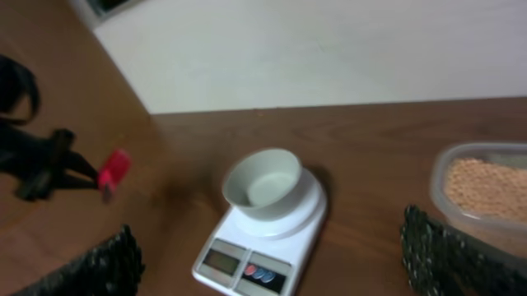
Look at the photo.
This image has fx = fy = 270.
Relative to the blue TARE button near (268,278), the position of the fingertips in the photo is higher.
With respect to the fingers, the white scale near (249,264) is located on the left.
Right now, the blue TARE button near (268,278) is 11 in from the gripper tips.
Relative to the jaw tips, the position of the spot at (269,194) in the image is higher.
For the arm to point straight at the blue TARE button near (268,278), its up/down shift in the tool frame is 9 in down.
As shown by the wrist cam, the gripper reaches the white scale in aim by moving down.
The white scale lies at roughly 14 in from the camera.
